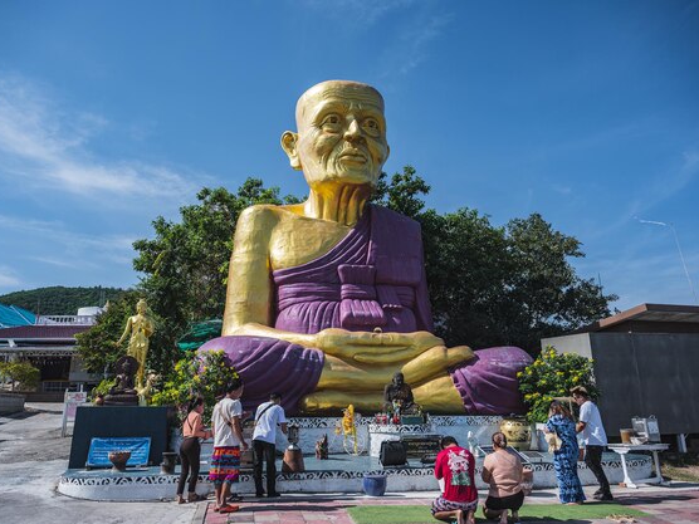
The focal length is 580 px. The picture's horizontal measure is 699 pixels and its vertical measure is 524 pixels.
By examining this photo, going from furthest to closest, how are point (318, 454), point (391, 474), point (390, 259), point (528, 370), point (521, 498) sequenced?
point (390, 259), point (528, 370), point (318, 454), point (391, 474), point (521, 498)

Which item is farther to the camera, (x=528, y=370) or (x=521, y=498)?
(x=528, y=370)

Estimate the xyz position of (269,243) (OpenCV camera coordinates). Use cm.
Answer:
(-147, -35, 1064)

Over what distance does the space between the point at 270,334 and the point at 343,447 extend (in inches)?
86.9

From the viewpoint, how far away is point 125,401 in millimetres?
7867

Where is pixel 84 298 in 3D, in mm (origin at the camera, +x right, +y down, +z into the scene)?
(-33454, 4598, 72480)

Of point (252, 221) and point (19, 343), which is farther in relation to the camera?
point (19, 343)

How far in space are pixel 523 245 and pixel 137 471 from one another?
1297cm

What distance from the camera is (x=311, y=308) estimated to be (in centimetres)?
998

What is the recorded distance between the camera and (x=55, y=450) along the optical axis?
32.4ft

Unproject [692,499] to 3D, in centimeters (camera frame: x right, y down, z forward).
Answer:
(340, 236, 581)

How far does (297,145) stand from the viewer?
1158 centimetres

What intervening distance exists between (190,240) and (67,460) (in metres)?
7.16

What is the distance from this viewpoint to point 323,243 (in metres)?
10.7

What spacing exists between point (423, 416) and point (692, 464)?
4387 mm

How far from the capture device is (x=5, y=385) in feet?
88.8

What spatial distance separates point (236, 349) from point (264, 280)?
2058 mm

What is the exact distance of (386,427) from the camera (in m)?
7.73

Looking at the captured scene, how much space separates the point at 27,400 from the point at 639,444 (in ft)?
86.2

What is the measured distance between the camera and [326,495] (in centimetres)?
588

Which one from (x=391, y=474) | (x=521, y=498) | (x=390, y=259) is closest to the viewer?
(x=521, y=498)

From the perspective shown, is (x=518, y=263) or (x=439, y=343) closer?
(x=439, y=343)

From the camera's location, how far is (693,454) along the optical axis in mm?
9788
